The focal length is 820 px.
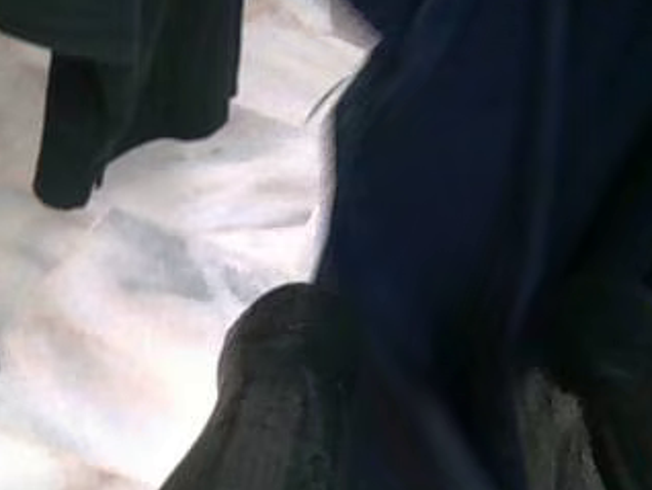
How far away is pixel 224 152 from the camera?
1.191 m

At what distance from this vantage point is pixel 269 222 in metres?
1.116

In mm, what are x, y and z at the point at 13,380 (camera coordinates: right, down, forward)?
(-326, 143, 871)

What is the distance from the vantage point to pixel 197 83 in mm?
913

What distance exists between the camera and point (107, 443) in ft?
2.772

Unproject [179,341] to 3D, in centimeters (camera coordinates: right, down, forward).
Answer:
(-16.7, 11.3, 95.0)

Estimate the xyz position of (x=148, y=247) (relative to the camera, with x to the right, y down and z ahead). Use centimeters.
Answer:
(-21.8, 0.5, 103.9)

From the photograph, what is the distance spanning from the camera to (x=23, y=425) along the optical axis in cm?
83.9

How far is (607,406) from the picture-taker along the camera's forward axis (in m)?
0.071

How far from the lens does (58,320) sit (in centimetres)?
93.5

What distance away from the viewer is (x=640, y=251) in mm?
104

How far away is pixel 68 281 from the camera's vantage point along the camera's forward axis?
97.4 cm

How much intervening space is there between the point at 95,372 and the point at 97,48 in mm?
366
